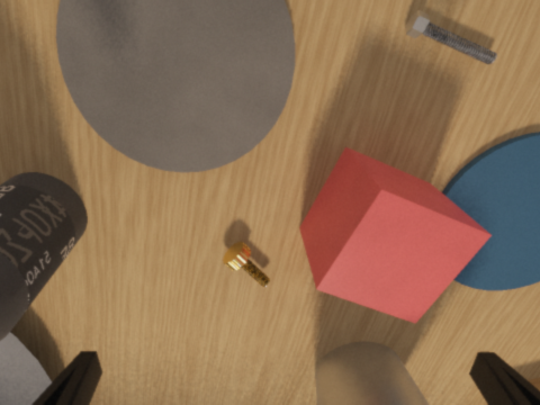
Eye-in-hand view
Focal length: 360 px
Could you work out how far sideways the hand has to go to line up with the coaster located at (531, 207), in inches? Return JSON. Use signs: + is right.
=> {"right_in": 5.0}
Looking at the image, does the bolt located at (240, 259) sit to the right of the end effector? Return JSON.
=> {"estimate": false}
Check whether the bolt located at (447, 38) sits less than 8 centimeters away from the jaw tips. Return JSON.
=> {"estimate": false}
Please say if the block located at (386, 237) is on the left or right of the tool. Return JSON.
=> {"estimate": "right"}
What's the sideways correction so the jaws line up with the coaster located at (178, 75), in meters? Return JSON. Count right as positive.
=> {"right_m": -0.040}
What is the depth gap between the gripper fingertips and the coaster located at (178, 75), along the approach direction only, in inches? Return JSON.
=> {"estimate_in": 3.2}
